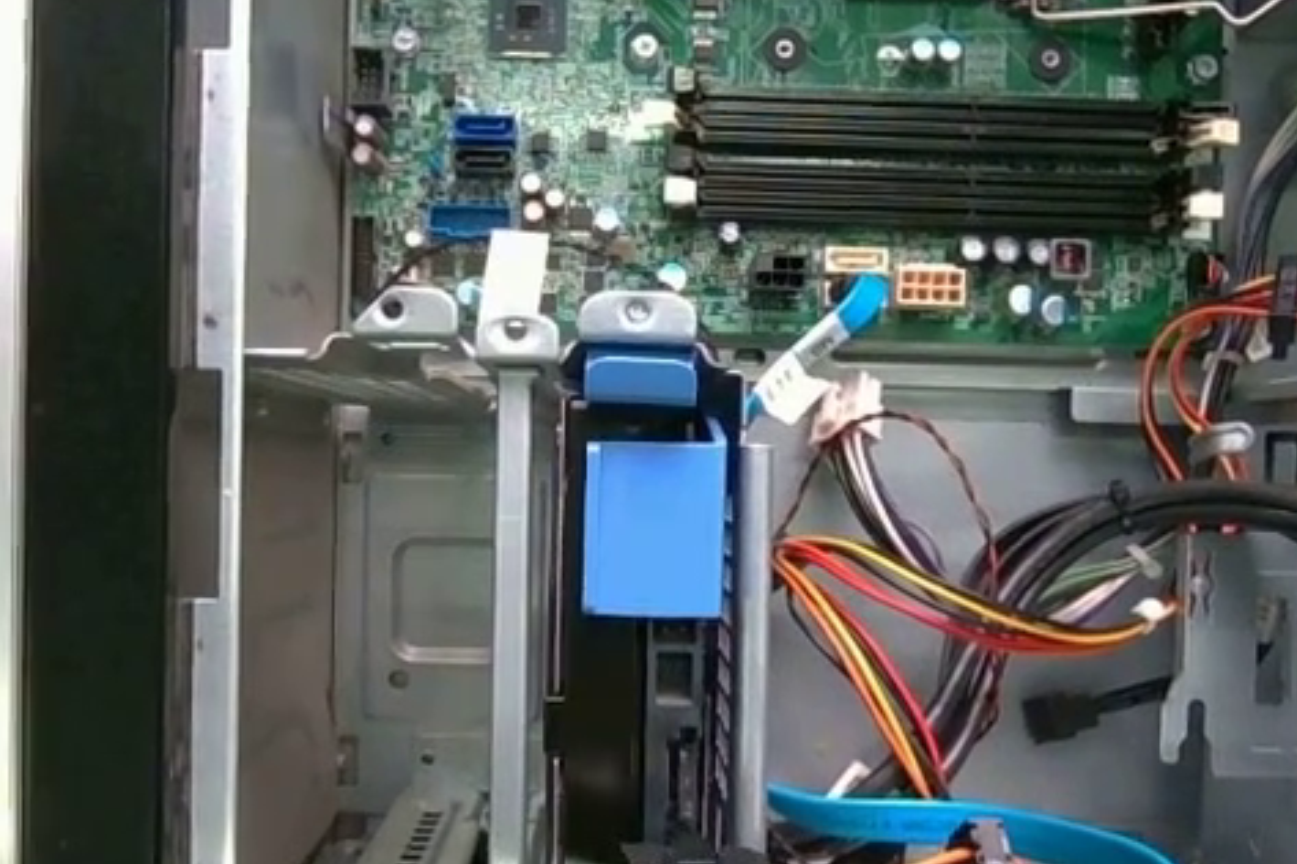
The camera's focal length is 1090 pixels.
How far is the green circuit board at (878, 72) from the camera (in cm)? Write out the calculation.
Physical size ≈ 23.7 cm
Endpoints: (368, 63), (1218, 78)
Size in pixels = √((1218 − 368)² + (78 − 63)²) = 850 px
Distance = focal length × physical size / size in pixels = 1090 × 23.7 / 850 = 30.4 cm
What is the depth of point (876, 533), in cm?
29.0
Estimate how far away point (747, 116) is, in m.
0.294
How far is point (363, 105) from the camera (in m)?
0.290
